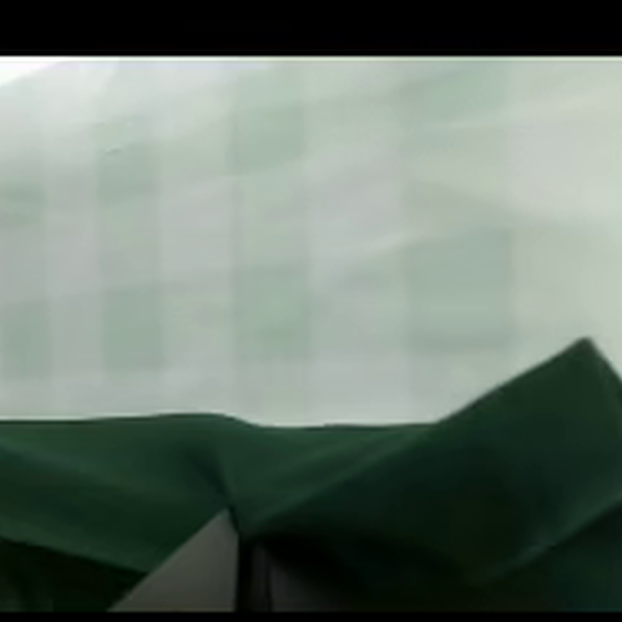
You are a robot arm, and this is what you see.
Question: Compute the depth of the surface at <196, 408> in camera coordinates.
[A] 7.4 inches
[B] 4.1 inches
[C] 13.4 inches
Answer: [C] 13.4 inches

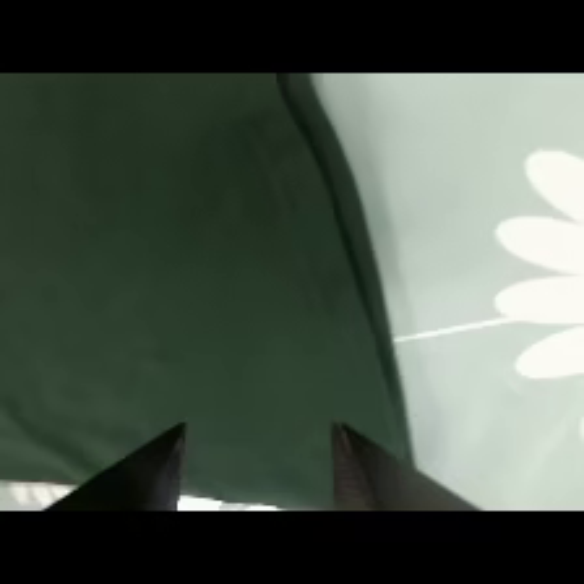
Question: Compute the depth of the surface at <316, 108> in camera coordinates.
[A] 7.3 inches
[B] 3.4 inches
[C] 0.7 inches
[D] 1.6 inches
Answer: [A] 7.3 inches

